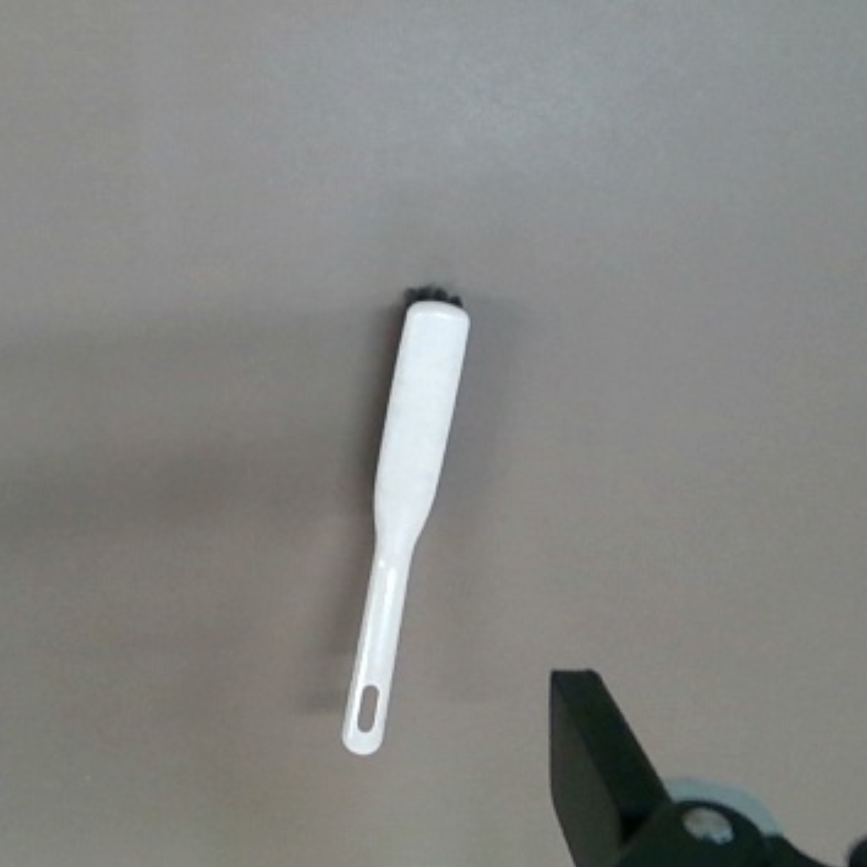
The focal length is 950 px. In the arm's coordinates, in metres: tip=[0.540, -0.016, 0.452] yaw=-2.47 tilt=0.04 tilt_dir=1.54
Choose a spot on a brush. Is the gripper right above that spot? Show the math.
Brush: pixel (422, 395)
Going straight down, the gripper lands at: (327, 335)
Offset right in the picture ≈ 0.058 m
Offset up in the picture ≈ -0.030 m
Picture right, in the arm's axes = (cos(yaw), sin(yaw)) = (cos(-2.47), sin(-2.47)) = (-0.783, -0.622)
Picture up, in the arm's axes = (-sin(yaw), cos(yaw)) = (0.622, -0.783)
Move = offset right · picture right + offset up · picture up = 0.058 · (-0.783, -0.622) + (-0.030) · (0.622, -0.783) = (-0.064, -0.013) m
Target = tip + move = (0.540, -0.016) + (-0.064, -0.013) = (0.476, -0.029) m
Length of the move = √((-0.064)² + (-0.013)²) = 0.065 m
Lined up (within 0.02 m)? 0.065 ≥ 0.02, so no
